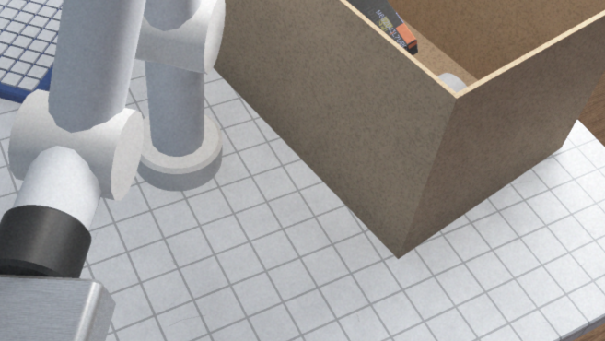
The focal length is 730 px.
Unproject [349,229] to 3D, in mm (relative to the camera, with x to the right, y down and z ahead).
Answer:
(46, 59, 724)

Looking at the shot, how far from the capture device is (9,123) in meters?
0.767

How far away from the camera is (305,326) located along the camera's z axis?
25.70 inches

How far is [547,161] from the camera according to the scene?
2.656 feet

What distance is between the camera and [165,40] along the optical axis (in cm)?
59.4

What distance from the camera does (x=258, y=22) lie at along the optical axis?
722 millimetres

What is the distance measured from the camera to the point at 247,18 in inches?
28.99

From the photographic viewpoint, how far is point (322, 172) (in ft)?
2.466

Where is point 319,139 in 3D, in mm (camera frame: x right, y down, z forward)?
(17, -31, 726)

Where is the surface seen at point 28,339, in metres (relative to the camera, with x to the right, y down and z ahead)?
(-0.158, 0.098, 0.430)

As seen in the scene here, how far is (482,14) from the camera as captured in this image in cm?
82.6

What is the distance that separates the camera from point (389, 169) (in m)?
0.651
